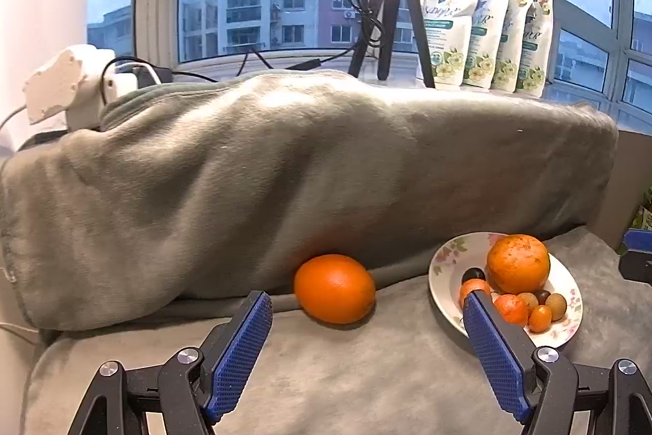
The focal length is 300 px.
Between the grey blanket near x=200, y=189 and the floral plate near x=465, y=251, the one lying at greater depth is the floral plate.
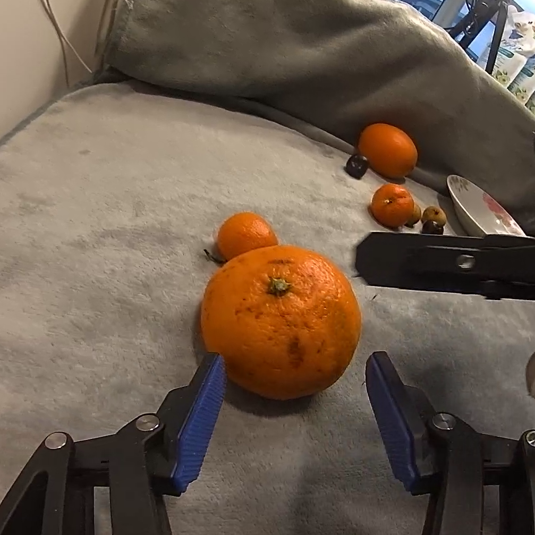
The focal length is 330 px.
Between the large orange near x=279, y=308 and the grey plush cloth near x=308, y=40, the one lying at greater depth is the grey plush cloth.
